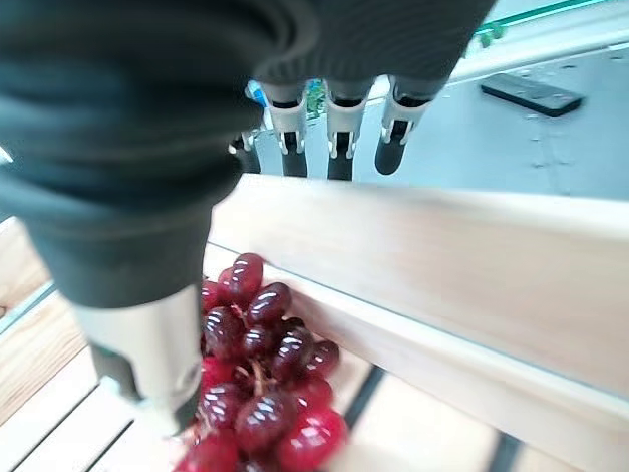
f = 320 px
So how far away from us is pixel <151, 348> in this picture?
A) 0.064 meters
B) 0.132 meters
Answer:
A
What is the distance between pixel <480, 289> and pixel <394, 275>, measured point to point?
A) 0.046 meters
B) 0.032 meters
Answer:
B
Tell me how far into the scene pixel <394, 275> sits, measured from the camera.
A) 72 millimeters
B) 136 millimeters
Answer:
B
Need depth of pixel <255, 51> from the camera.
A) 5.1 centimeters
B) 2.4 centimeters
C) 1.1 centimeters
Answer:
A
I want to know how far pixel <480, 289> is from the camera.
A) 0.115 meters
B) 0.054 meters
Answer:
A
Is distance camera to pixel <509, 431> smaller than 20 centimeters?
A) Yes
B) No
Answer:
A
